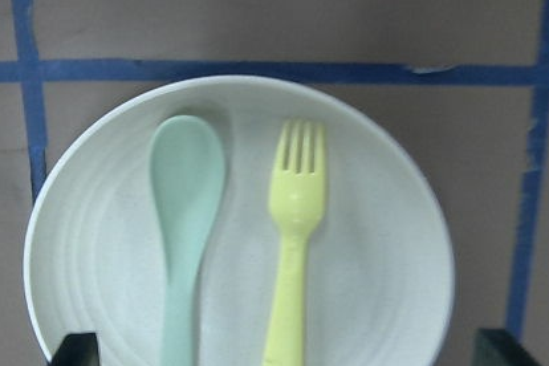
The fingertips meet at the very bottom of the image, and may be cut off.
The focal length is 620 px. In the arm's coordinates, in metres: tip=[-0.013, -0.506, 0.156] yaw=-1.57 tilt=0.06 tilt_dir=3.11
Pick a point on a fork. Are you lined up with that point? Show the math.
Fork: at (299, 179)
Where the gripper would land: (271, 206)
Error right in the image ≈ 0.012 m
Error up in the image ≈ 0.013 m
Image right, in the arm's axes = (cos(yaw), sin(yaw)) = (cos(-1.57), sin(-1.57)) = (0.001, -1.000)
Image up, in the arm's axes = (-sin(yaw), cos(yaw)) = (1.000, 0.001)
Move = error right × image right + error up × image up = 0.012 × (0.001, -1.000) + 0.013 × (1.000, 0.001) = (0.013, -0.012) m
Target = tip + move = (-0.013, -0.506) + (0.013, -0.012) = (0.000, -0.518) m
Distance to move = √(0.013² + (-0.012)²) = 0.018 m
Lined up (within 0.02 m)? 0.018 < 0.02, so yes
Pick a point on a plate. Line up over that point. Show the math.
Plate: at (381, 259)
Where the gripper would land: (271, 206)
Error right in the image ≈ 0.056 m
Error up in the image ≈ -0.035 m
Image right, in the arm's axes = (cos(yaw), sin(yaw)) = (cos(-1.57), sin(-1.57)) = (0.001, -1.000)
Image up, in the arm's axes = (-sin(yaw), cos(yaw)) = (1.000, 0.001)
Move = error right × image right + error up × image up = 0.056 × (0.001, -1.000) + (-0.035) × (1.000, 0.001) = (-0.035, -0.056) m
Target = tip + move = (-0.013, -0.506) + (-0.035, -0.056) = (-0.048, -0.562) m
Distance to move = √((-0.035)² + (-0.056)²) = 0.066 m
Lined up before the move (within 0.02 m)? 0.066 ≥ 0.02, so no
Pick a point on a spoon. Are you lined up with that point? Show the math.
Spoon: at (186, 153)
Where the gripper would land: (271, 206)
Error right in the image ≈ -0.039 m
Error up in the image ≈ 0.027 m
Image right, in the arm's axes = (cos(yaw), sin(yaw)) = (cos(-1.57), sin(-1.57)) = (0.001, -1.000)
Image up, in the arm's axes = (-sin(yaw), cos(yaw)) = (1.000, 0.001)
Move = error right × image right + error up × image up = -0.039 × (0.001, -1.000) + 0.027 × (1.000, 0.001) = (0.027, 0.039) m
Target = tip + move = (-0.013, -0.506) + (0.027, 0.039) = (0.014, -0.467) m
Distance to move = √(0.027² + 0.039²) = 0.047 m
Lined up (within 0.02 m)? 0.047 ≥ 0.02, so no
